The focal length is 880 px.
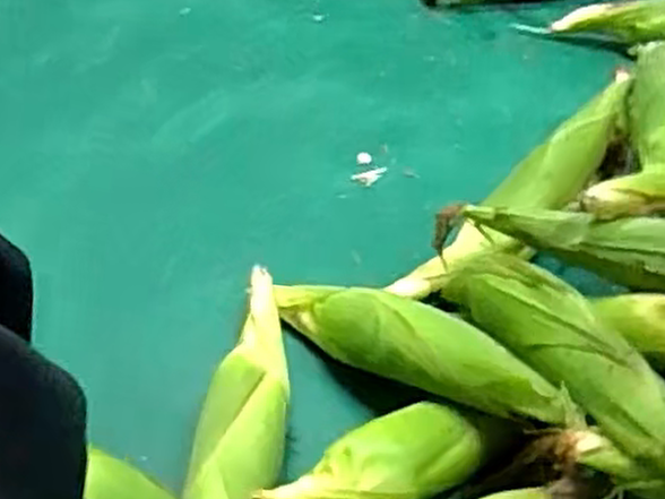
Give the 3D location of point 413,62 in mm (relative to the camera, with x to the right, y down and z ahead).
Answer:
(95, -221, 1048)

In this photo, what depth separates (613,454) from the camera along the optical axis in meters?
0.517

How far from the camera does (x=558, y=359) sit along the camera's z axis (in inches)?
22.40

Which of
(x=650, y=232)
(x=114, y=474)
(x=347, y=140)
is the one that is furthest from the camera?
(x=347, y=140)

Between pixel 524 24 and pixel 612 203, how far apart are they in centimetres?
51.1

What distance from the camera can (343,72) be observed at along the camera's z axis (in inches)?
39.36

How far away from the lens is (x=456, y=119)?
0.993 m

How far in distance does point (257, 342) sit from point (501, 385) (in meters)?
0.203

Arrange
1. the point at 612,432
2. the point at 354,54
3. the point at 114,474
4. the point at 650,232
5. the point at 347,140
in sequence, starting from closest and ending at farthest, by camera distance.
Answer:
the point at 612,432 → the point at 114,474 → the point at 650,232 → the point at 347,140 → the point at 354,54

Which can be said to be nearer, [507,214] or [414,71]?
[507,214]

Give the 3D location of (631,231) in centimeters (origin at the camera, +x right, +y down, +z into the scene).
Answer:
(22.1, -1.3, 65.7)

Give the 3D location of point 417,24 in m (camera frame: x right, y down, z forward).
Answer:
(0.106, -0.279, 1.101)

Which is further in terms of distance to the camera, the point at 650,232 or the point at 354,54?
the point at 354,54

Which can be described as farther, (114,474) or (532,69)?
(532,69)

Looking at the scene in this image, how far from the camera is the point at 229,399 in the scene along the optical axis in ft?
2.055

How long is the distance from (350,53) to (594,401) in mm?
598

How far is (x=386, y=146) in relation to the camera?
932 mm

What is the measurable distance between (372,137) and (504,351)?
393mm

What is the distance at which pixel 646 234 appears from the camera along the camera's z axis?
65.2cm

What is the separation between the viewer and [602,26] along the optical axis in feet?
3.468

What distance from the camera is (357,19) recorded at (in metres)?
1.075

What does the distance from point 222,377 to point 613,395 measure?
0.914ft

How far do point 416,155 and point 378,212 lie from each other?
102mm
